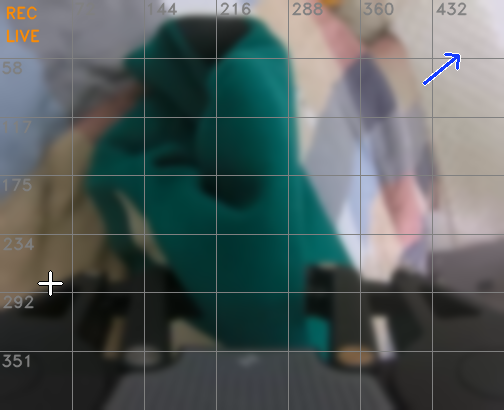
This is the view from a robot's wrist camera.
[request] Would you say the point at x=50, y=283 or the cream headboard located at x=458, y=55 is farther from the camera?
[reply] the cream headboard located at x=458, y=55
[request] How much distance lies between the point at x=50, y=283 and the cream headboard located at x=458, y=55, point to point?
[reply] about 128.7 cm
